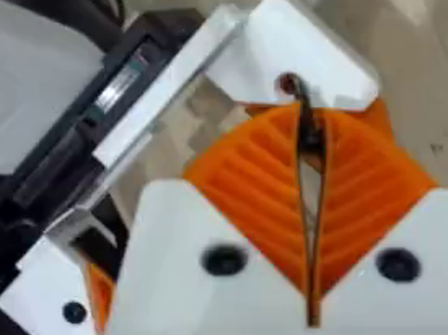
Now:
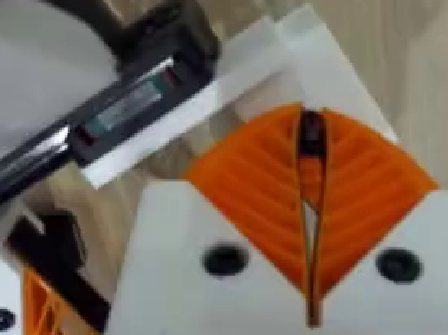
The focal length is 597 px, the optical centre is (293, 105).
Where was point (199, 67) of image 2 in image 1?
[167, 46]
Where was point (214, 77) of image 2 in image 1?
[178, 51]
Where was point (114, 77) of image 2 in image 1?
[101, 65]
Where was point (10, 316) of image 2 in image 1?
[82, 310]
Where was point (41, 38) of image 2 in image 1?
[4, 16]
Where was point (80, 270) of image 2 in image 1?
hidden
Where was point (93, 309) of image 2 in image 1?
hidden
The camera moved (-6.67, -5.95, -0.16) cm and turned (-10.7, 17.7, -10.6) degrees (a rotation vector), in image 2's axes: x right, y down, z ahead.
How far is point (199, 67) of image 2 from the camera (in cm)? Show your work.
Same point in image 1: (167, 46)
Lens distortion: small
Without the rotation = (167, 46) rotated by (10.7, -17.7, 10.6) degrees = (-29, -131)
Parallax in x = -29 - 199 = -228 px
Pixels from centre = -29 - 293 = -322 px
Depth = (focal length × move right - pixels from centre × move ahead) / parallax = (597 × (-6.67) - (-322) × (-0.16)) / (-228) = (-3981.99 - 51.52) / (-228) = -4033.51 / (-228) = 17.7 cm
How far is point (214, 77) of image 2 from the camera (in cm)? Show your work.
Same point in image 1: (178, 51)
Lens distortion: small
Without the rotation = (178, 51) rotated by (10.7, -17.7, 10.6) degrees = (-16, -121)
Parallax in x = -16 - 214 = -230 px
Pixels from centre = -16 - 293 = -309 px
Depth = (focal length × move right - pixels from centre × move ahead) / parallax = (597 × (-6.67) - (-309) × (-0.16)) / (-230) = (-3981.99 - 49.44) / (-230) = -4031.43 / (-230) = 17.5 cm
